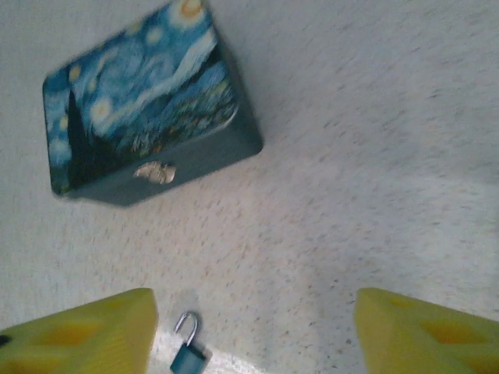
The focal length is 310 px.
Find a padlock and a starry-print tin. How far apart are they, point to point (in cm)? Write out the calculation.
Padlock: pixel (189, 361), depth ≈ 25.3 cm
Starry-print tin: pixel (148, 112), depth ≈ 23.6 cm
Gap in the image plane ≈ 20.6 cm
Depth gap = 25.3 − 23.6 = 1.7 cm
Distance = √(gap in the image plane² + depth gap²) = √(20.6² + 1.7²) = 20.7 cm
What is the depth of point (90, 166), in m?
0.244
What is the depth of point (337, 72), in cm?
27.4
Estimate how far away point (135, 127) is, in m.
0.238
